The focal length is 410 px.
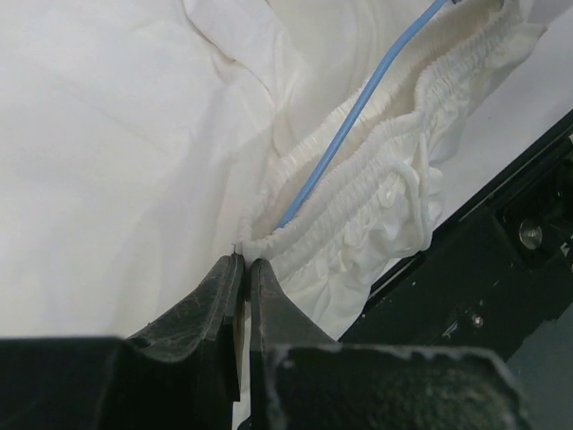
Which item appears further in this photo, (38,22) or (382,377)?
(38,22)

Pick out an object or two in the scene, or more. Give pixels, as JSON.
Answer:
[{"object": "white shorts", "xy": [385, 196]}]

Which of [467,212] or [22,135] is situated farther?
[467,212]

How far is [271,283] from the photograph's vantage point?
11.3cm

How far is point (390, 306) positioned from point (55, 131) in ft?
0.97

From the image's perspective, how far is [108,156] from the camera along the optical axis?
0.944 feet

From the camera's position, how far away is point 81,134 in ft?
0.93

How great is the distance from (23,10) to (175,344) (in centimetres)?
31.2

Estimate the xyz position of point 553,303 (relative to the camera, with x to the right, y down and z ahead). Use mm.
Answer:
(268, 89, 426)

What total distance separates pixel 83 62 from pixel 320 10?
0.20 meters

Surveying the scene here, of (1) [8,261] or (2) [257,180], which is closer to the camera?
(1) [8,261]

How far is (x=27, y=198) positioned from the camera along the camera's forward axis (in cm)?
26.6

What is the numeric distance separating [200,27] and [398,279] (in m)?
0.27

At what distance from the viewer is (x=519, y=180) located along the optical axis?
0.43 meters

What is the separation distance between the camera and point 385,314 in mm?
356

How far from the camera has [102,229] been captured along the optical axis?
28.1 cm

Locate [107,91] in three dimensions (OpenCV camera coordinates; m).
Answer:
(-0.130, -0.090, 0.292)

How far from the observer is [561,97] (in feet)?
1.55
